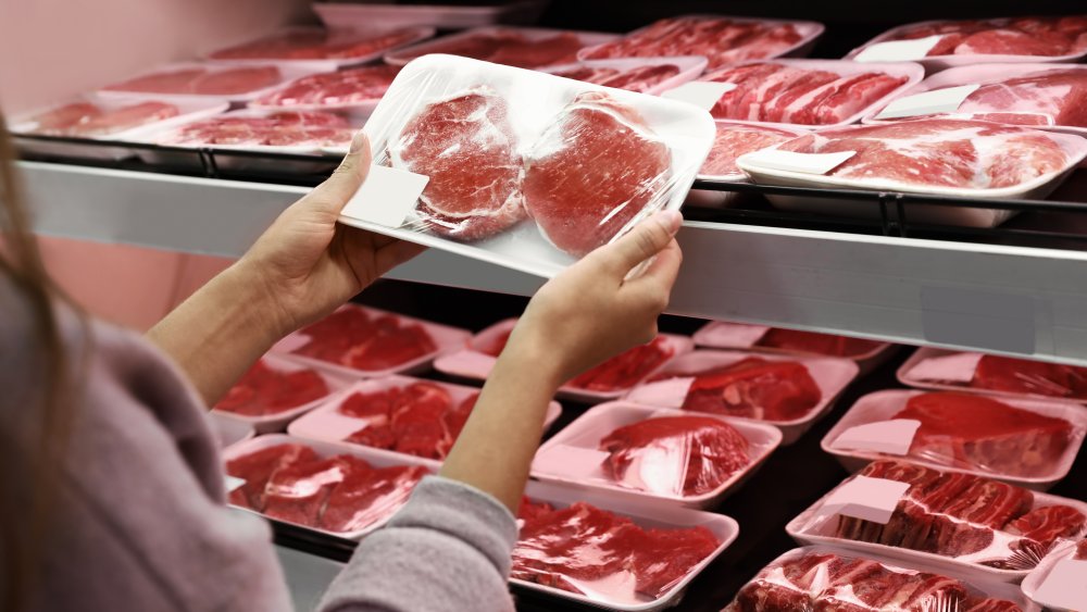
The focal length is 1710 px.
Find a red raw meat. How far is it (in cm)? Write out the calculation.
Position in the image: (939, 152)
Opposite edges: (781, 148), (1067, 161)
Size in the image = √((1067 - 781)² + (161 - 148)²) = 286 px
Actual size ≈ 16.7 cm
Depth = focal length × actual size / size in the image = 1710 × 16.7 / 286 = 99.8 cm
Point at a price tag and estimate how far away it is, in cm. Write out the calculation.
Position in the image: (795, 161)
Opposite edges: (736, 160), (854, 154)
Size in the image = √((854 - 736)² + (160 - 154)²) = 118 px
Actual size ≈ 7.0 cm
Depth = focal length × actual size / size in the image = 1710 × 7.0 / 118 = 101.4 cm
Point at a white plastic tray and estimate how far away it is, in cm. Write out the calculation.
Position in the image: (350, 424)
Opposite edges: (287, 428), (557, 402)
Size in the image = √((557 - 287)² + (428 - 402)²) = 271 px
Actual size ≈ 23.4 cm
Depth = focal length × actual size / size in the image = 1710 × 23.4 / 271 = 147.7 cm
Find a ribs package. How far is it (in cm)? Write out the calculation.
Position in the image: (523, 163)
Opposite edges: (376, 163), (702, 160)
Size in the image = √((702 - 376)² + (163 - 160)²) = 326 px
Actual size ≈ 19.9 cm
Depth = focal length × actual size / size in the image = 1710 × 19.9 / 326 = 104.4 cm
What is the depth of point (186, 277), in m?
1.76
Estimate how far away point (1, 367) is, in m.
0.69
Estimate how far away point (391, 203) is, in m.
1.06
